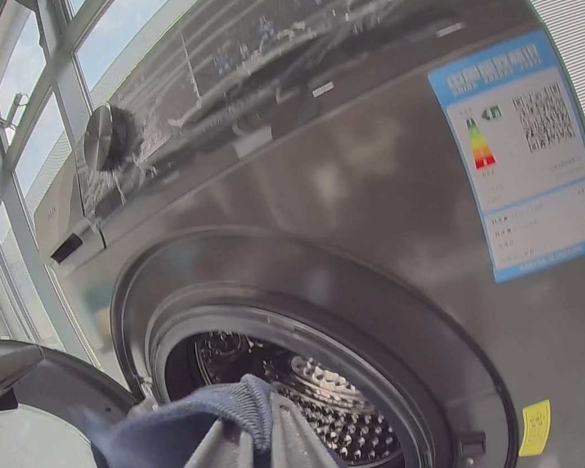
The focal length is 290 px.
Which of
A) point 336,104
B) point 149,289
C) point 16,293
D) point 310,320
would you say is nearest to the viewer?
point 336,104

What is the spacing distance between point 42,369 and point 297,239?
37.3cm

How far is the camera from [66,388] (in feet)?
0.904

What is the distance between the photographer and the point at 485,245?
0.452 ft

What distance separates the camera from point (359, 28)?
0.413ft

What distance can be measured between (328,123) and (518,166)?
99 mm

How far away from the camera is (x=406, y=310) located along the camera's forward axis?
0.554 ft

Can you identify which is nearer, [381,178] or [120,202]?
[381,178]

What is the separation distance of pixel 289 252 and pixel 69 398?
0.360 m

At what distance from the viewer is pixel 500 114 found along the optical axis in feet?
0.390

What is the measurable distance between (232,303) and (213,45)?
18.9cm

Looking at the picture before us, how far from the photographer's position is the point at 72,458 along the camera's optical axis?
0.815 ft

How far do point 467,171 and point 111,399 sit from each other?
44.3cm

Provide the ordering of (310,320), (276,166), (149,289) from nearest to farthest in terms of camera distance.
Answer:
1. (276,166)
2. (310,320)
3. (149,289)

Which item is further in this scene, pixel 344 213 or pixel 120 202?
pixel 120 202

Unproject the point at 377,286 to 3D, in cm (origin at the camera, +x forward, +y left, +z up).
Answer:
(17.2, -5.1, -3.1)

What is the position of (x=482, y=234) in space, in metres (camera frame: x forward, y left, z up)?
(0.137, -0.098, 0.000)

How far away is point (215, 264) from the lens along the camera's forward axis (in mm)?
222

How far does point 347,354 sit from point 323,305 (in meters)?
0.040

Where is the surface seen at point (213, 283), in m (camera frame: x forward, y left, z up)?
(0.231, 0.064, -0.041)

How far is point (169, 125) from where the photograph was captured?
0.596 feet

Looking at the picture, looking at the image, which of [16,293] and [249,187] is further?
[16,293]

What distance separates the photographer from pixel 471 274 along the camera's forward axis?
144 millimetres
